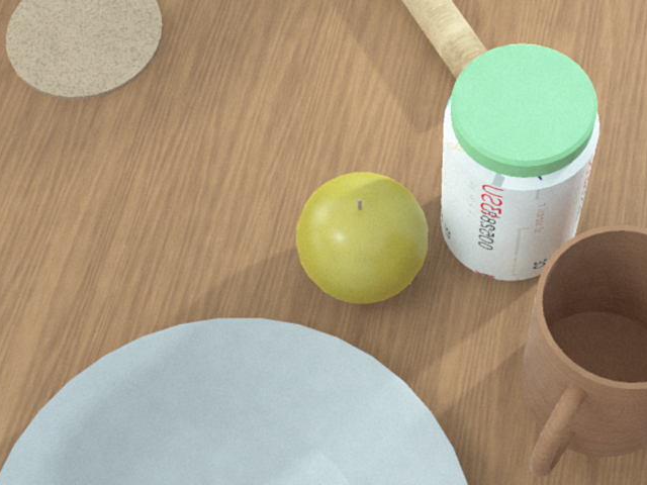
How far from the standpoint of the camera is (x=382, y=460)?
67.5 cm

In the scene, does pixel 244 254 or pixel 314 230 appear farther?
pixel 244 254

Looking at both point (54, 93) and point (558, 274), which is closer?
point (558, 274)

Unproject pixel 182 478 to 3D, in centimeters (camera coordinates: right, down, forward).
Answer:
(-7.5, 12.5, 68.5)

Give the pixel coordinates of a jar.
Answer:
(516, 159)

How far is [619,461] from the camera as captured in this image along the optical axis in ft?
2.22

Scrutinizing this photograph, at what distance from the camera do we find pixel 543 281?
61.7 centimetres

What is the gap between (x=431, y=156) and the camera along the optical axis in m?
0.77

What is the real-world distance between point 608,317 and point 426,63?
200mm

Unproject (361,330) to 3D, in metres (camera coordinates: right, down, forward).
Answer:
(0.021, 0.049, 0.721)

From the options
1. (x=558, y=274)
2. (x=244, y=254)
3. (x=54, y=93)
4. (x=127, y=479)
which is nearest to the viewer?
(x=558, y=274)

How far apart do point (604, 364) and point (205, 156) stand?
0.871 feet

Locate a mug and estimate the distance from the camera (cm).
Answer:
(617, 333), 70.6 cm

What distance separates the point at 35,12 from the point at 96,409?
0.28 m

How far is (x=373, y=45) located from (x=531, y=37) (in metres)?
0.10

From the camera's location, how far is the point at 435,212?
0.75 m

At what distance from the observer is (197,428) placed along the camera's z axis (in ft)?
2.29

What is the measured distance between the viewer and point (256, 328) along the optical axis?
2.296 ft

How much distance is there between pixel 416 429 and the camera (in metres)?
0.67
